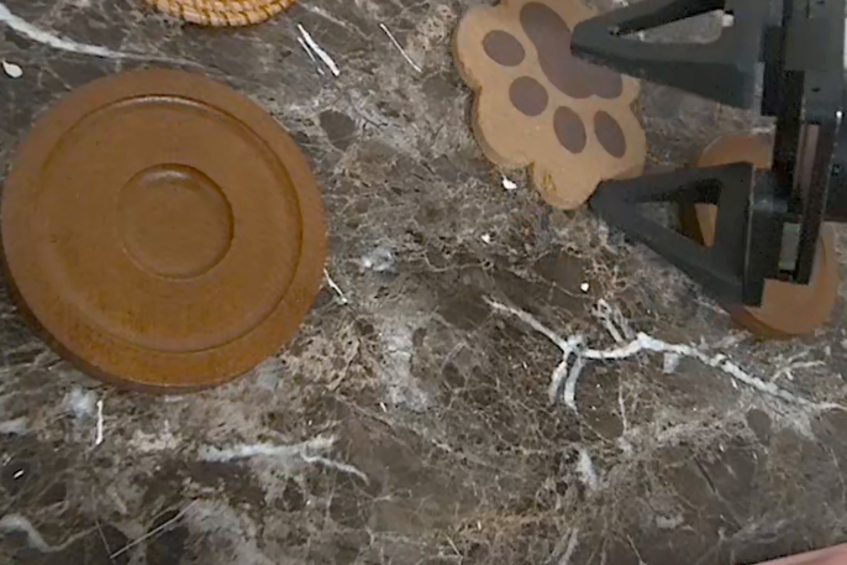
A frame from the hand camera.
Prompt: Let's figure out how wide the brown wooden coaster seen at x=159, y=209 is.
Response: approx. 106 millimetres

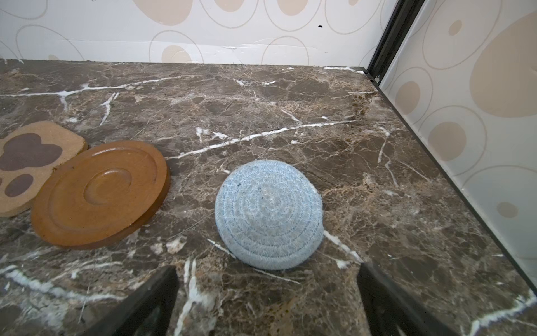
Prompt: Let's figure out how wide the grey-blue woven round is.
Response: approx. 102 millimetres

